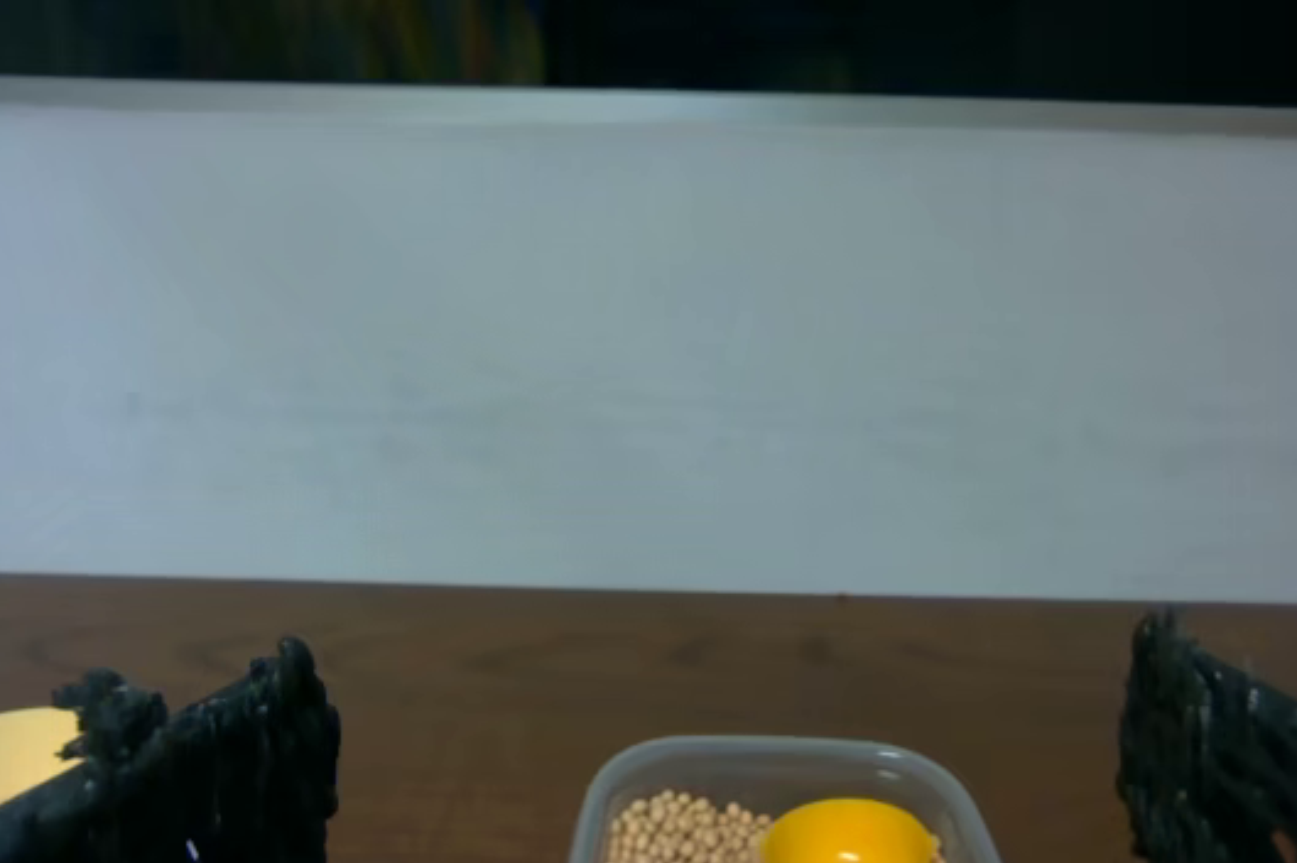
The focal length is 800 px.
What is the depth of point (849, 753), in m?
0.353
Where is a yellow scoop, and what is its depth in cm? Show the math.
Pixel: (844, 842)
Opposite edges: (766, 840), (932, 840)
Size in the image = 932 − 766 = 166 px
Actual size ≈ 6.5 cm
Depth = focal length × actual size ÷ size in the image = 800 × 6.5 ÷ 166 = 31.3 cm
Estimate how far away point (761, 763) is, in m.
0.353
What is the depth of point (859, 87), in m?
0.540
